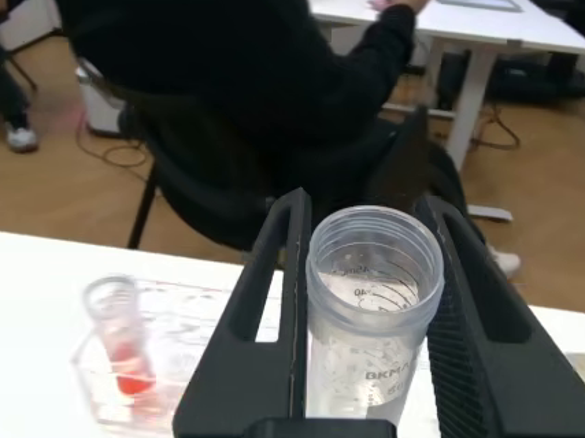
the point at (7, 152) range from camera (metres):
2.0
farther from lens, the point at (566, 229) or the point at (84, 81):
point at (84, 81)
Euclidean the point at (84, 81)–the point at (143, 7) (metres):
1.6
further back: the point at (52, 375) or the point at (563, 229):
point at (563, 229)
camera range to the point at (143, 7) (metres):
0.6
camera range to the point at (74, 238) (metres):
1.6
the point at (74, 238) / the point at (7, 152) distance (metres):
0.7
